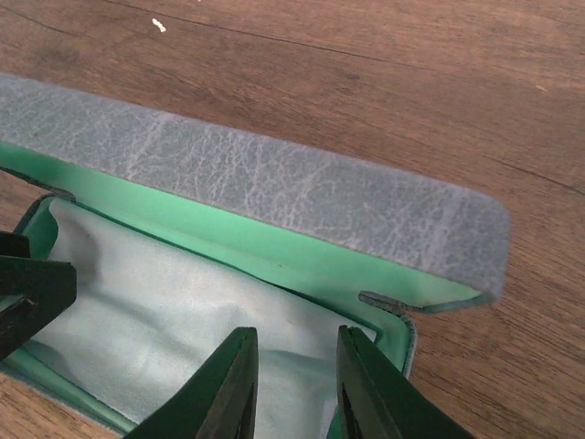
Operator: How far are the surface at (355, 302) and the surface at (46, 60) from each other, in centimeters?
Robot: About 22.9 cm.
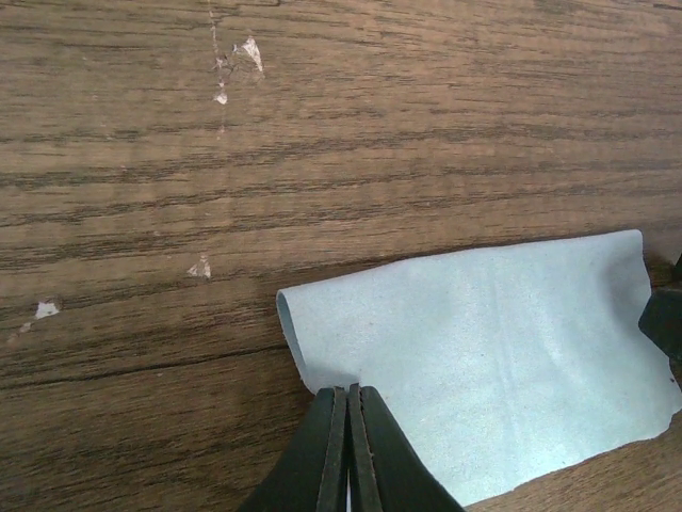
Operator: How far are the surface at (426, 22) and the surface at (279, 225) from each other, in centimeters?
Robot: About 9.1 cm.
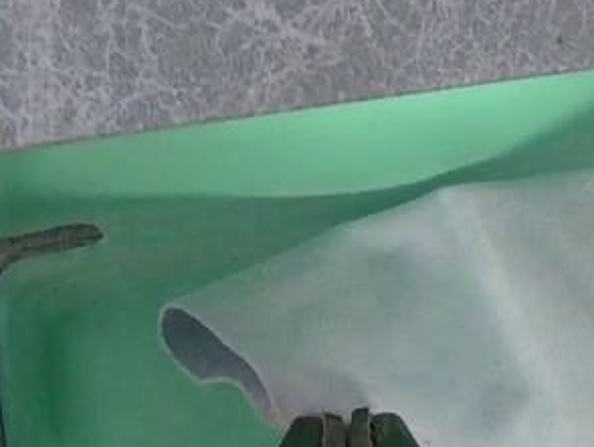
Operator: How far are the surface at (245, 201) and the surface at (516, 217) from each other, in centimeters?
Robot: About 4.6 cm.
